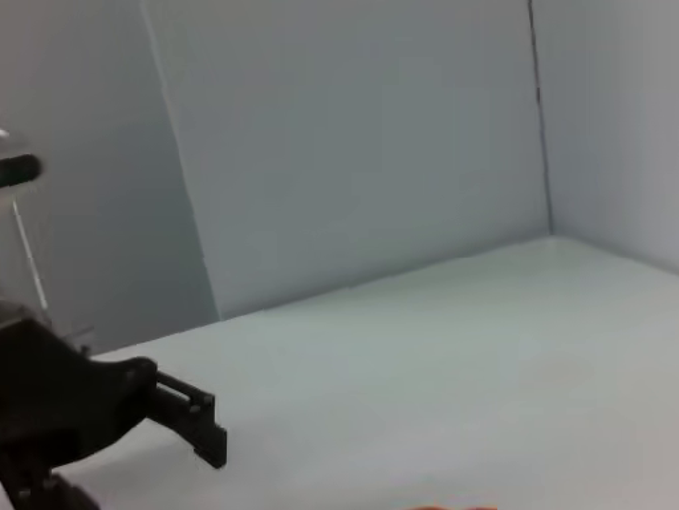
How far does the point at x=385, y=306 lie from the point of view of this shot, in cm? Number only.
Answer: 77.6
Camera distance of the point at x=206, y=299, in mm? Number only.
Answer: 1138
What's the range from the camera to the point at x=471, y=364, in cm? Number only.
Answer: 61.5
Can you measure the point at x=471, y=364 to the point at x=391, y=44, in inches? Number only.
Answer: 14.7
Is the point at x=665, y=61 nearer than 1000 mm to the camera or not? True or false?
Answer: True
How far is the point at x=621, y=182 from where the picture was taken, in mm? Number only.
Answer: 786
